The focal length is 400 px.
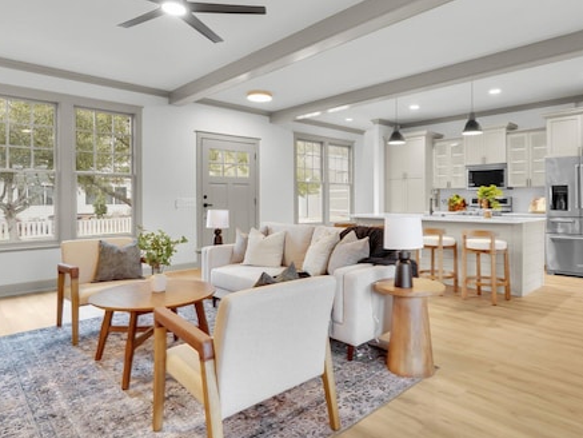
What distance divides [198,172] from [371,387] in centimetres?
480

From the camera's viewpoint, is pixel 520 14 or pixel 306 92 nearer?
pixel 520 14

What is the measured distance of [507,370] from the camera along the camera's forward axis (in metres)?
2.60

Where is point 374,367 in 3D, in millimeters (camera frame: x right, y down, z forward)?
(573, 1010, 2719)

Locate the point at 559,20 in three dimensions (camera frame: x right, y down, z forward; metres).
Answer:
(2.46, -1.82, 3.33)

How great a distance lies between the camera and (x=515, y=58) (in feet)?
13.2

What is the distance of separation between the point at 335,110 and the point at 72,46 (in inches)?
146

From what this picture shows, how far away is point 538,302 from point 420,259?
164cm

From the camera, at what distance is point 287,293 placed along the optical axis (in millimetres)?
1745

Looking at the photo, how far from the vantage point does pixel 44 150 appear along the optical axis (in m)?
5.22

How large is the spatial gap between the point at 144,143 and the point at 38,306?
8.26 feet

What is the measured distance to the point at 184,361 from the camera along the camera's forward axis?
1.91 metres

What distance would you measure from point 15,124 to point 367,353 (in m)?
4.92

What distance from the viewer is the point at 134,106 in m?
5.79

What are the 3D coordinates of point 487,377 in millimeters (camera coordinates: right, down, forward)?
(1275, 1021, 2519)

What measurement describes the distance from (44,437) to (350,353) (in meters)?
1.78

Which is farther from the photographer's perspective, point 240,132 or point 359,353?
point 240,132

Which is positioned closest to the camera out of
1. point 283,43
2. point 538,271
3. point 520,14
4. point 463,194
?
point 520,14

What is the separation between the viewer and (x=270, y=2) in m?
3.24

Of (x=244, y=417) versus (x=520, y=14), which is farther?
(x=520, y=14)

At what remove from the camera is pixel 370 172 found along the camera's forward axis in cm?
901

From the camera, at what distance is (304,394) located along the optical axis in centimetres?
240

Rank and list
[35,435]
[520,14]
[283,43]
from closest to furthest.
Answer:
[35,435]
[520,14]
[283,43]
